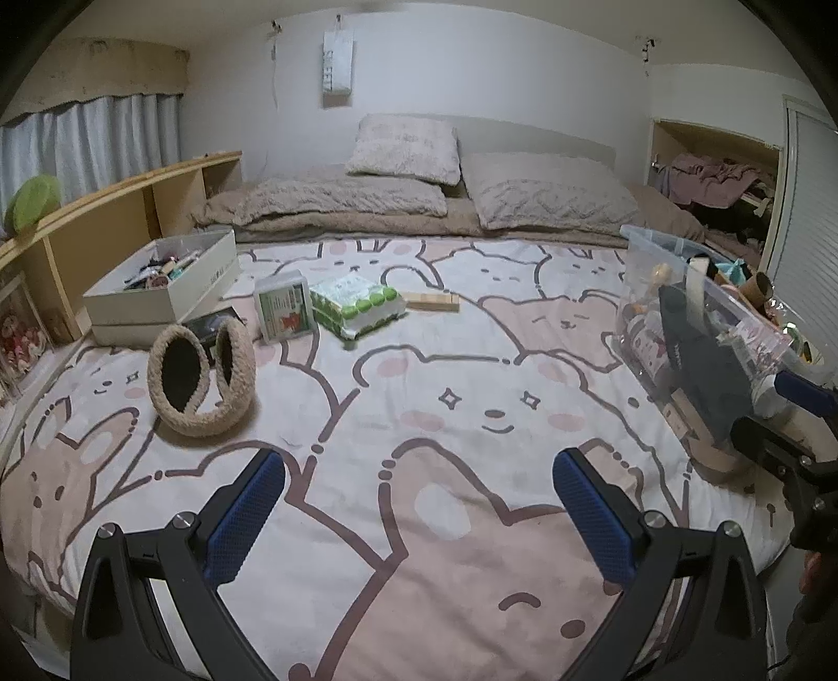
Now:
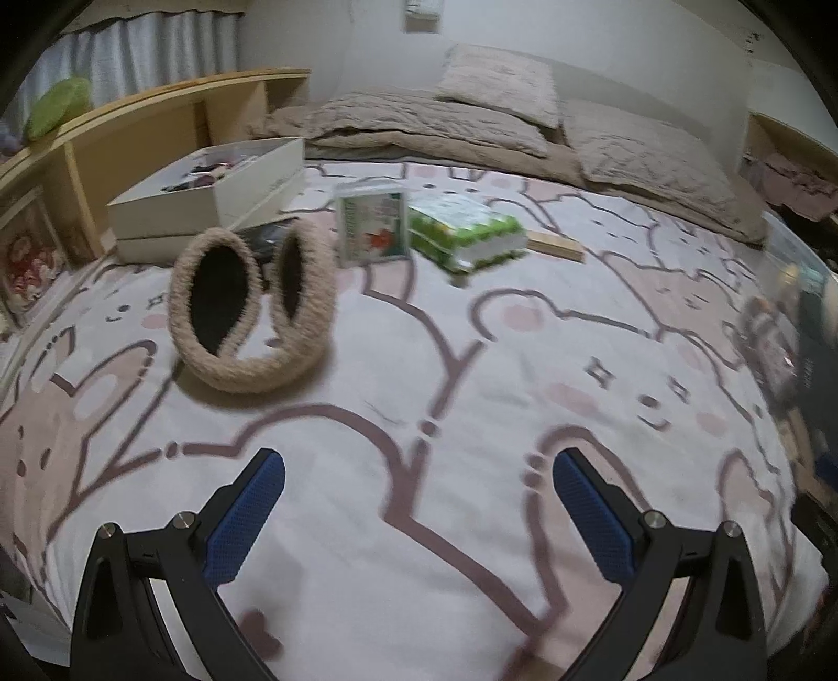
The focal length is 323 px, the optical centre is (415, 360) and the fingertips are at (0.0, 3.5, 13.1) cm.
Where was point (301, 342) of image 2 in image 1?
[233, 401]
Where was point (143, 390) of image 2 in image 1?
[133, 440]
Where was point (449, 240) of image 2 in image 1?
[339, 316]
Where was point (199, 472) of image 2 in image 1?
[178, 486]
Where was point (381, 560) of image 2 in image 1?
[284, 525]
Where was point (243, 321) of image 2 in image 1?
[198, 390]
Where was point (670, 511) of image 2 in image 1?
[508, 492]
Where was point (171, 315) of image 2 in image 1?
[150, 387]
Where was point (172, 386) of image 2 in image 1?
[153, 436]
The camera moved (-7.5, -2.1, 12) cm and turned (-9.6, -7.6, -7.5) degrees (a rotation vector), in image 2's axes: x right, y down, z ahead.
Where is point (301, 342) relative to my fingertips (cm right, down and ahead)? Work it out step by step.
In image 1: (233, 401)
Lens distortion: too large to triangulate
Depth ≈ 21.1 cm
Right of the camera ≈ -7.8 cm
Down from the camera ≈ -1.2 cm
From the fingertips = (right, down, depth) - fingertips = (-7.8, -1.2, 21.1) - (0.0, 3.5, 13.1) = (-7.8, -4.7, 8.0) cm
Would closing now pinch that exact spot? no
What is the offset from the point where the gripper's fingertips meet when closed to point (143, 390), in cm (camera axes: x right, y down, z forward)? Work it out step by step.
In image 1: (133, 440)
Lens distortion: too large to triangulate
Depth ≈ 21.3 cm
Right of the camera ≈ -24.6 cm
Down from the camera ≈ 2.7 cm
From the fingertips = (right, down, depth) - fingertips = (-24.6, 2.7, 21.3) - (0.0, 3.5, 13.1) = (-24.6, -0.8, 8.2) cm
Would closing now pinch that exact spot? no
